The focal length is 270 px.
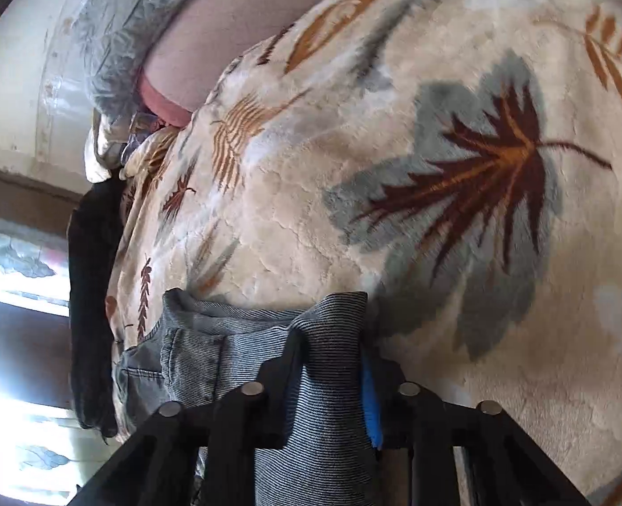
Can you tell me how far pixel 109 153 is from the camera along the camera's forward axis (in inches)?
22.58

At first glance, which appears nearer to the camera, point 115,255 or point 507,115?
point 507,115

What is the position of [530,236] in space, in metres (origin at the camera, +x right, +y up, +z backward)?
(0.086, 0.008, -0.082)

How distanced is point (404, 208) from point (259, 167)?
10.2 centimetres

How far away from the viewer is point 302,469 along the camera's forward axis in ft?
0.306

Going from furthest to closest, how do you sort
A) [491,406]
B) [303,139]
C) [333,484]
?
[303,139] → [333,484] → [491,406]

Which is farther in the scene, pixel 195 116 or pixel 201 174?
pixel 195 116

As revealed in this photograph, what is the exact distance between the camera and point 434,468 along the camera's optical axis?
4.4 centimetres

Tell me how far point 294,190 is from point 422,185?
7.6cm

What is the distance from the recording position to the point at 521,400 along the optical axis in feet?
0.224

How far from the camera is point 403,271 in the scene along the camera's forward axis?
118 mm

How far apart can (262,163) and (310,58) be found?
14.2 cm

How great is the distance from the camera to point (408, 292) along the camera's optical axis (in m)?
0.115

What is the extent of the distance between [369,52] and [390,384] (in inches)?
8.51

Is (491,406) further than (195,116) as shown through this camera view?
No

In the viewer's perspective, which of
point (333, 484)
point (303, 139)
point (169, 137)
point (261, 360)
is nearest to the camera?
point (333, 484)

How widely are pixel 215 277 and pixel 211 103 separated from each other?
319 mm

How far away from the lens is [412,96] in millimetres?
133

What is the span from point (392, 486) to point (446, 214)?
131mm

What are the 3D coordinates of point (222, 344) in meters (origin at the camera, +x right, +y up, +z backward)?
(-0.060, -0.061, -0.170)

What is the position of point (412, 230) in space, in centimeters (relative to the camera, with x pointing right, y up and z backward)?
(4.7, 1.1, -12.0)

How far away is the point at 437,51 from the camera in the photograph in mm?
125

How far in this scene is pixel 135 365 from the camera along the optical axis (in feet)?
0.863
